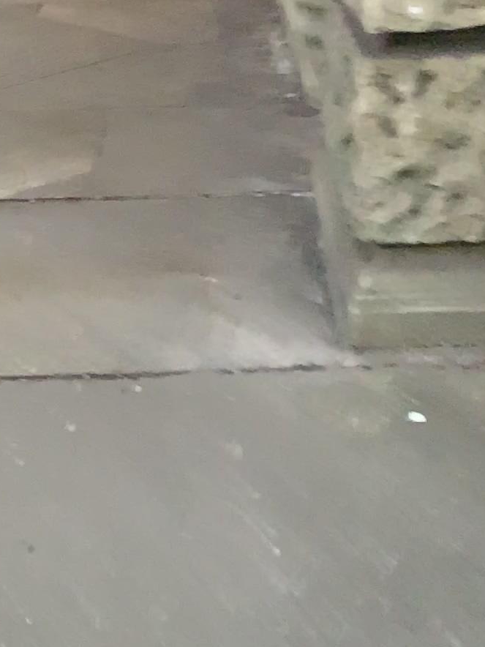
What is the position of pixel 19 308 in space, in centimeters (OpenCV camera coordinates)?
(-58, -4, 304)

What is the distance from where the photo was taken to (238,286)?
316 cm

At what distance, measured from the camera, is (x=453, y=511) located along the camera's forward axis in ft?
7.61

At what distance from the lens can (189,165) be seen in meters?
3.91

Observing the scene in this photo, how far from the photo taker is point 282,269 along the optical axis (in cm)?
325

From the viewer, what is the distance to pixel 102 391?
8.88ft

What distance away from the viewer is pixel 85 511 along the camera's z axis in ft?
7.63

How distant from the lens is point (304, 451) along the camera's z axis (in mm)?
2500

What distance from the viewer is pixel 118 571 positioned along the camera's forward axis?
7.14ft

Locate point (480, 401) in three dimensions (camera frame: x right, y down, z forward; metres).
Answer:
(0.53, 0.17, 2.65)

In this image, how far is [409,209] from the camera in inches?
107
